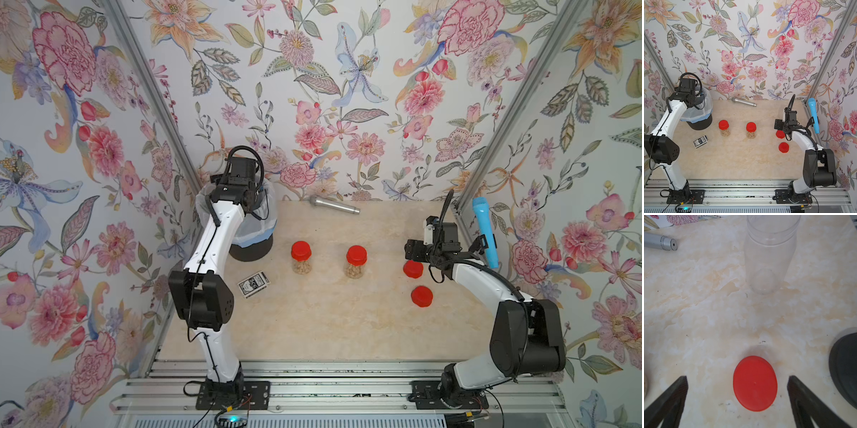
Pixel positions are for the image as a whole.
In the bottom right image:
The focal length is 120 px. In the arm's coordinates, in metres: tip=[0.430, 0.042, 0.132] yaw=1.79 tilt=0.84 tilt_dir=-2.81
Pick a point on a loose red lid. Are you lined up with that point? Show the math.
Loose red lid: pixel (754, 384)
Going straight down, the gripper lands at: (745, 376)
Error right in the image ≈ 0.014 m
Error up in the image ≈ -0.010 m
Image right, in the arm's axes = (cos(yaw), sin(yaw)) = (cos(1.79), sin(1.79)) = (-0.217, 0.976)
Image up, in the arm's axes = (-sin(yaw), cos(yaw)) = (-0.976, -0.217)
Move = error right × image right + error up × image up = 0.014 × (-0.217, 0.976) + (-0.010) × (-0.976, -0.217) = (0.007, 0.016) m
Target = tip + move = (0.430, 0.042) + (0.007, 0.016) = (0.437, 0.058) m
Length of the move = √(0.007² + 0.016²) = 0.017 m
Lined up (within 0.02 m)? 0.017 < 0.02, so yes
